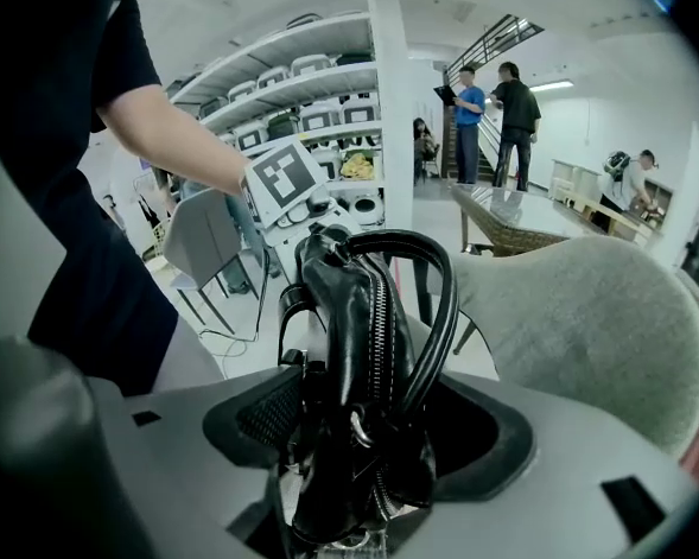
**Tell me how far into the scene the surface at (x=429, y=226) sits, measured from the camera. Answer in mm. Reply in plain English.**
Seen from the camera, the surface at (x=429, y=226) lies at a depth of 1876mm.

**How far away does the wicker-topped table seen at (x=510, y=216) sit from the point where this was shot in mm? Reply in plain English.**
As far as I can tell, the wicker-topped table seen at (x=510, y=216) is 419mm from the camera.

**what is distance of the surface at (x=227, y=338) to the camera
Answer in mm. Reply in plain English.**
The surface at (x=227, y=338) is at a depth of 1184mm.

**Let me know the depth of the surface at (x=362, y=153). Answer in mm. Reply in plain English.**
In camera coordinates, the surface at (x=362, y=153) has a depth of 1287mm.

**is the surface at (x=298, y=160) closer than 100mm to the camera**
No

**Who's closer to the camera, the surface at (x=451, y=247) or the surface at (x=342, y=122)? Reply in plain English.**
When the surface at (x=451, y=247) and the surface at (x=342, y=122) are compared by distance to the camera, the closer is the surface at (x=342, y=122).

